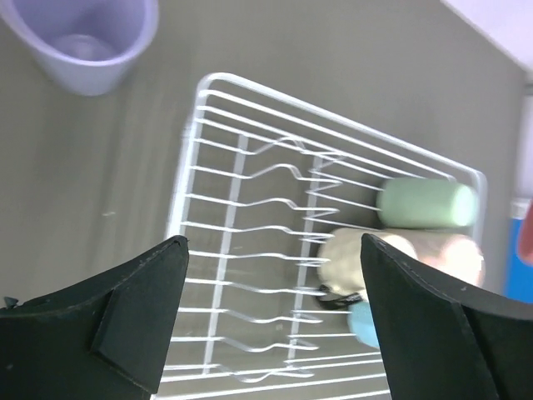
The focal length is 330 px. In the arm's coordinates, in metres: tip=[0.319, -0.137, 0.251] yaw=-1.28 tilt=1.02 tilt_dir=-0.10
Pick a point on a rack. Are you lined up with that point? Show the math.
Rack: at (278, 171)
Going straight down, the gripper lands at: (162, 225)
Error right in the image ≈ 0.143 m
Error up in the image ≈ 0.067 m
Image right, in the arm's axes = (cos(yaw), sin(yaw)) = (cos(-1.28), sin(-1.28)) = (0.287, -0.958)
Image up, in the arm's axes = (-sin(yaw), cos(yaw)) = (0.958, 0.287)
Move = error right × image right + error up × image up = 0.143 × (0.287, -0.958) + 0.067 × (0.958, 0.287) = (0.105, -0.118) m
New position = tip + move = (0.319, -0.137) + (0.105, -0.118) = (0.424, -0.255) m
Length of the move = √(0.105² + (-0.118)²) = 0.158 m
Lined up (within 0.02 m)? 0.158 ≥ 0.02, so no
